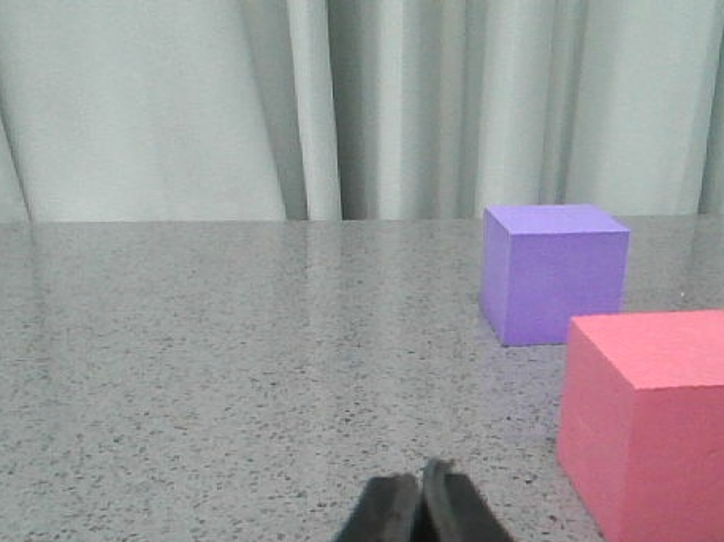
(1) How wide do my fingers need to spread to hold the purple cube located at [555, 268], in centimetres? Digits only.
Solution: 7.8
(2) how far is the purple cube located at [555, 268] from the pink-red cube located at [685, 425] in real life
I need it in centimetres. Digits only.
Solution: 16.7
(3) checking depth order, the purple cube located at [555, 268] or the pink-red cube located at [685, 425] nearer the camera?
Solution: pink-red cube
